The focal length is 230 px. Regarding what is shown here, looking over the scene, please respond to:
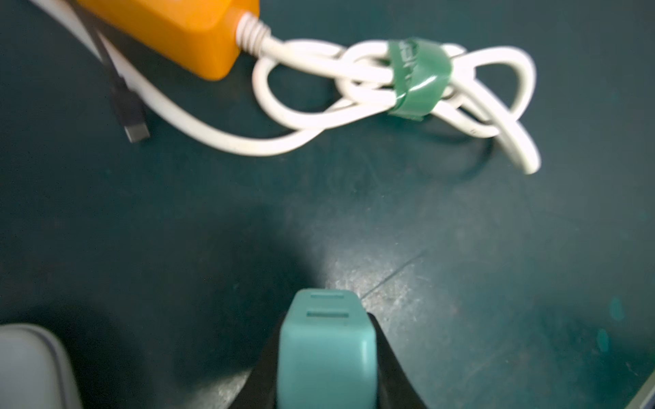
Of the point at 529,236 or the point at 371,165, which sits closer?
the point at 371,165

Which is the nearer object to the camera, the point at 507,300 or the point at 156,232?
the point at 156,232

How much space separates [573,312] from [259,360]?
230mm

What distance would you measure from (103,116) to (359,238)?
131 mm

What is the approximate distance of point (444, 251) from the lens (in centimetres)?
14.2

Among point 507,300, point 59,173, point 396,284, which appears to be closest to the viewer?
point 59,173

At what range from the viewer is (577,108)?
0.187 meters

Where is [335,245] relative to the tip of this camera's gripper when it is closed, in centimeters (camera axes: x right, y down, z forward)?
(0.6, -2.7, 2.8)

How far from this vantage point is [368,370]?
0.065 meters

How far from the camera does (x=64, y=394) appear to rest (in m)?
0.080

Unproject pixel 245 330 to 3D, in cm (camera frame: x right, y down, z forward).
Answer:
(-3.7, 5.9, 10.8)

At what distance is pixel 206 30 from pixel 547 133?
0.765 feet

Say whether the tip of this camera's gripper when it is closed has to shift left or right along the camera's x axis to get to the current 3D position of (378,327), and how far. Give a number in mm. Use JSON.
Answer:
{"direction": "right", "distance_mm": 21}

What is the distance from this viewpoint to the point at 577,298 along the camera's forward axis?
0.172 metres

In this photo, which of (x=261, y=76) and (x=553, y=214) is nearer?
(x=261, y=76)

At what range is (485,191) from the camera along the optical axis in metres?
0.154

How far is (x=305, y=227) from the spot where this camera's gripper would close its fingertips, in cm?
4.5

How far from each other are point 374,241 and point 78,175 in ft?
0.457

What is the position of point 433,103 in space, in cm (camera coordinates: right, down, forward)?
(5.7, -4.6, 11.9)

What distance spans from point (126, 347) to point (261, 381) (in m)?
0.071

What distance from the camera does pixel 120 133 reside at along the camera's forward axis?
10.1 cm

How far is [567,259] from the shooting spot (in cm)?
17.2

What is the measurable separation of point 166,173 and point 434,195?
0.146 m

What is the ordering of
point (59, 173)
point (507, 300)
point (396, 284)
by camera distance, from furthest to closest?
1. point (507, 300)
2. point (396, 284)
3. point (59, 173)

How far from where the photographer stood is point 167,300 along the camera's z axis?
0.101 m

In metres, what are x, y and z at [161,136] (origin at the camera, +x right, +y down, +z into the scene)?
(-0.074, -0.026, 0.105)

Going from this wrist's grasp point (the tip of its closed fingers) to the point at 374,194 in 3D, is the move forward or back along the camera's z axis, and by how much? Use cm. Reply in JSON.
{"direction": "forward", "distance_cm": 3.7}
